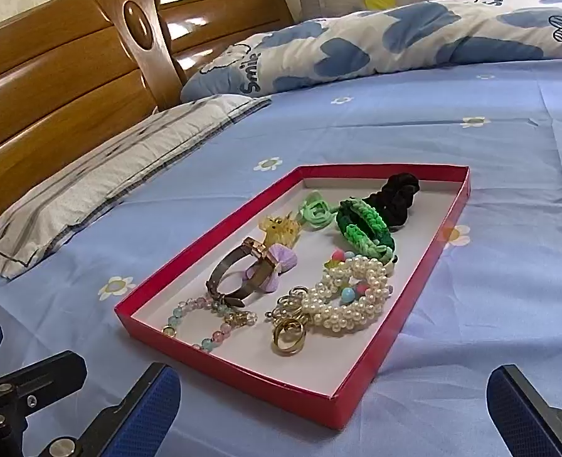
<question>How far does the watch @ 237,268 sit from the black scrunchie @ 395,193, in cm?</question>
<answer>16.7</answer>
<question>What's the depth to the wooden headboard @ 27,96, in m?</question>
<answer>0.866</answer>
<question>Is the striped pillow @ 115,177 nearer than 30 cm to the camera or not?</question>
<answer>no</answer>
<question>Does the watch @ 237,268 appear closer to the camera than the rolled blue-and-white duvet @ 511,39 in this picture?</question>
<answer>yes</answer>
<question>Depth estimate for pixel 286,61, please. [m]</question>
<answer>1.020</answer>
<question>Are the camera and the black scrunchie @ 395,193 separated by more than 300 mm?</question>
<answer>yes</answer>
